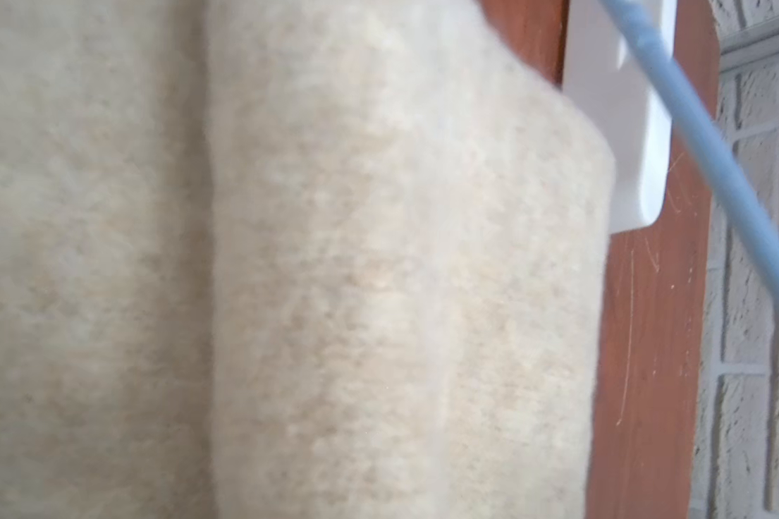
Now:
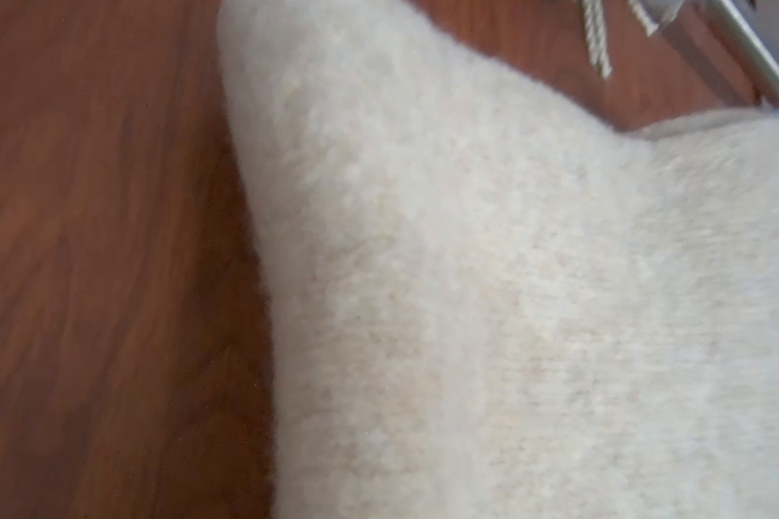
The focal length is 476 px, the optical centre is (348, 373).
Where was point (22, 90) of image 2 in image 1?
out of view
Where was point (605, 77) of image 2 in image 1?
out of view
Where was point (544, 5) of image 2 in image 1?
out of view
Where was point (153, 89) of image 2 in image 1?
out of view
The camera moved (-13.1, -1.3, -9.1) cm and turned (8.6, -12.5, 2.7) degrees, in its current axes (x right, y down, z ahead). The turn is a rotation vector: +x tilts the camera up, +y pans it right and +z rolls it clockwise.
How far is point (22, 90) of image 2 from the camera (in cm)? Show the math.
Same point in image 1: out of view, so can't triangulate
Depth by eye ≈ 10.1 cm
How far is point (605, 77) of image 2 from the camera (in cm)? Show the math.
Same point in image 1: out of view, so can't triangulate
Depth by eye ≈ 23.0 cm
